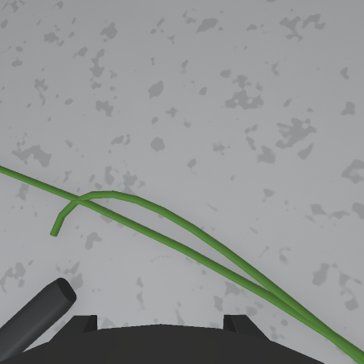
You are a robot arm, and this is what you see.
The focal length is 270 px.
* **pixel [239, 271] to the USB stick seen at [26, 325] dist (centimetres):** 9.0
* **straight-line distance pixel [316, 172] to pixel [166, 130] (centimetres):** 6.3
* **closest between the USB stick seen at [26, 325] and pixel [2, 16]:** USB stick seen at [26, 325]
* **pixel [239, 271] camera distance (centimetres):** 10.5
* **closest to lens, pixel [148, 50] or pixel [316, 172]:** pixel [316, 172]
